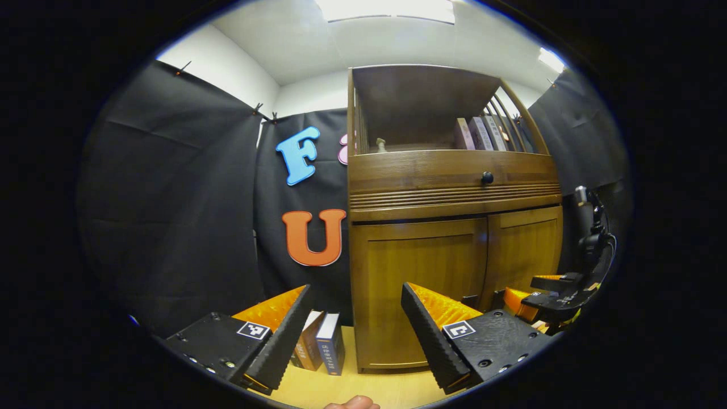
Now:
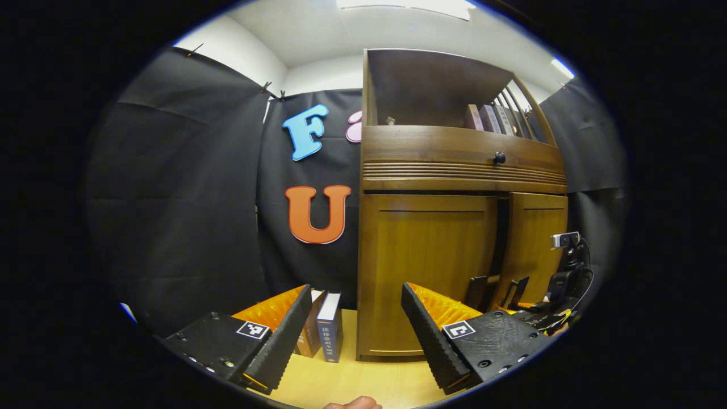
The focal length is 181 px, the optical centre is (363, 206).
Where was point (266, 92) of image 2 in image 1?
[257, 114]
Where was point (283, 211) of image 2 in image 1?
[280, 235]
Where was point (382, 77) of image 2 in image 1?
[369, 97]
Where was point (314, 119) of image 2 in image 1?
[307, 142]
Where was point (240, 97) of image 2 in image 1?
[232, 120]
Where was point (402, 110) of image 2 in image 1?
[391, 129]
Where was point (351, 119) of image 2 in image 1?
[342, 141]
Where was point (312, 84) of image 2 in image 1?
[303, 104]
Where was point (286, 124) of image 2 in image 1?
[279, 147]
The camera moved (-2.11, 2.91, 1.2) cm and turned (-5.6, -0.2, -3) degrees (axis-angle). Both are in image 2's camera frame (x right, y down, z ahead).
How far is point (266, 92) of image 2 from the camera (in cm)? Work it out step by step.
Match in image 1: (257, 114)
Lens distortion: too large to triangulate
Estimated depth ≈ 66.9 cm
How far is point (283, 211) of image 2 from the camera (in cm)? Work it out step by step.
Match in image 1: (280, 235)
Lens distortion: small
With the camera's turn undone = (280, 235) rotated by (5.6, 0.2, 3) degrees = (281, 213)
Shift in x = 281 - 283 = -2 px, too small to triangulate
Estimated depth ≈ 80.4 cm
